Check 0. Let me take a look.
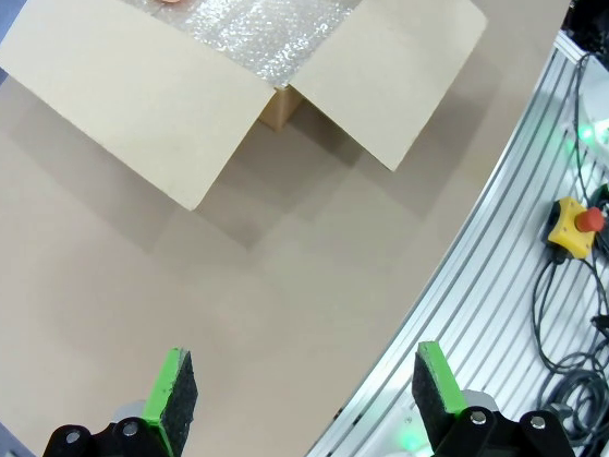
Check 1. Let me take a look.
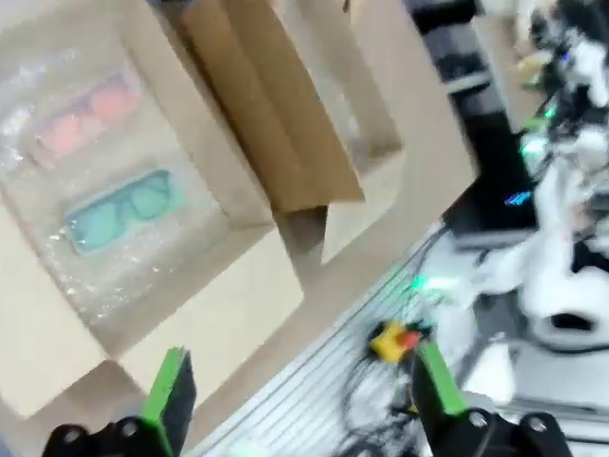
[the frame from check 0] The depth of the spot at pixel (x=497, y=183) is 59cm.
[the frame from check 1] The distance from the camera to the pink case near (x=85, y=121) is 43cm.
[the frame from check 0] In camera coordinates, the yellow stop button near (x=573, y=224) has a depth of 54cm.
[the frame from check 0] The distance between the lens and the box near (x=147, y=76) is 32cm.
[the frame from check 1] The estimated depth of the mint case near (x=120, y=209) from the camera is 43cm.
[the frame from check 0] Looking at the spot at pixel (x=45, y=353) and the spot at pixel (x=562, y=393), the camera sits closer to the spot at pixel (x=45, y=353).
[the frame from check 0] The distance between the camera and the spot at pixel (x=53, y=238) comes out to 38cm.
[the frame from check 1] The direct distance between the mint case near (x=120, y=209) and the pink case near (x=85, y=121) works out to 13cm.
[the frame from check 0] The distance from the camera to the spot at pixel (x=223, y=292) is 39cm.
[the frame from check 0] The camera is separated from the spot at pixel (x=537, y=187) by 60cm.
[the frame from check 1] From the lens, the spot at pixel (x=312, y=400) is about 78cm away.
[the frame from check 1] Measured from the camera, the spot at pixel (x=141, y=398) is 45cm away.
